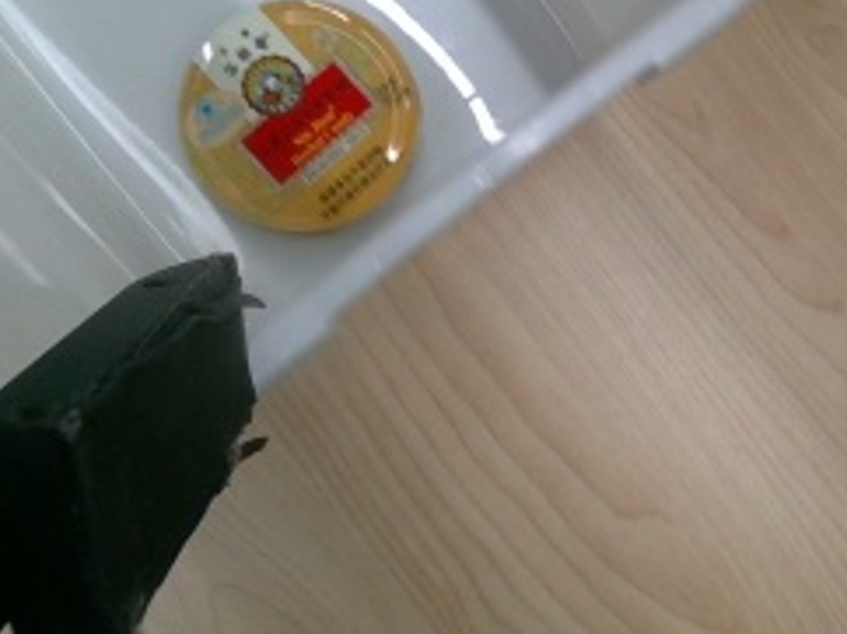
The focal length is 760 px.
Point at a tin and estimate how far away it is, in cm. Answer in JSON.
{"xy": [299, 110], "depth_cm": 21.9}
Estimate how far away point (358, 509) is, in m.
0.24
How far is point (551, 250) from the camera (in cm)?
25.7
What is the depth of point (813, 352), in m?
0.27
